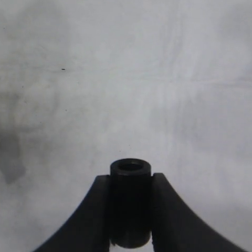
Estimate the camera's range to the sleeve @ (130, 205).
105 mm
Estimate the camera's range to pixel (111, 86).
273 mm
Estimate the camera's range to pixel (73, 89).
283 mm
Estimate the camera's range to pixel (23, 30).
302 mm
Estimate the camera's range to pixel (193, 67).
255 mm
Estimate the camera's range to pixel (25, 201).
285 mm
